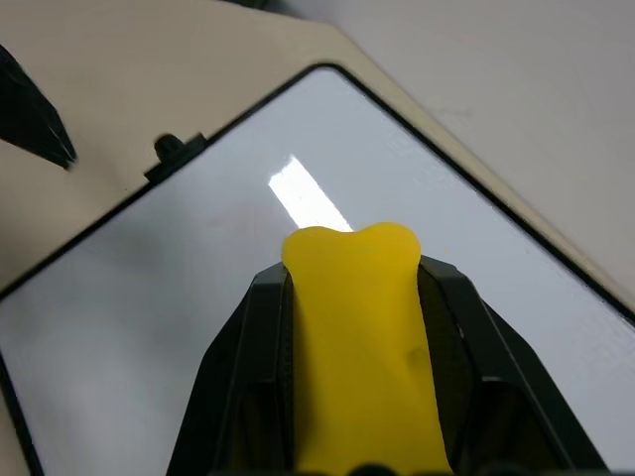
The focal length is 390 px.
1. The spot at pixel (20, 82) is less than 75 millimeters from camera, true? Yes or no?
no
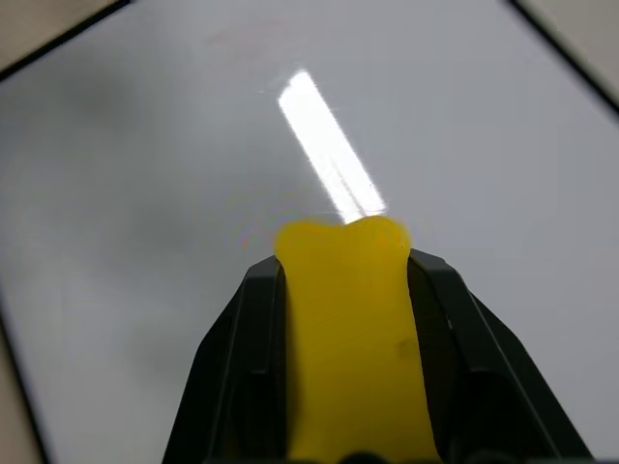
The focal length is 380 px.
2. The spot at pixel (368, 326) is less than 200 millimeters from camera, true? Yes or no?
yes
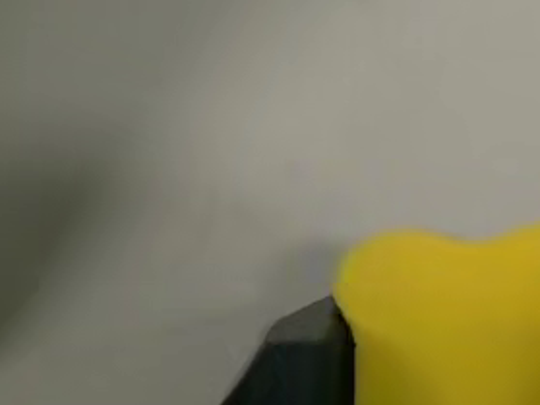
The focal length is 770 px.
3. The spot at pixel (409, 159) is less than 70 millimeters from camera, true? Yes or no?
no
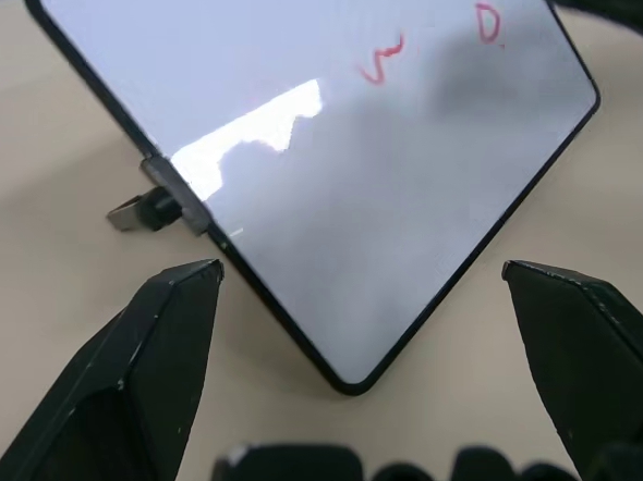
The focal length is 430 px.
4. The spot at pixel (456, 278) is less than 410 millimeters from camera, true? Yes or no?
yes
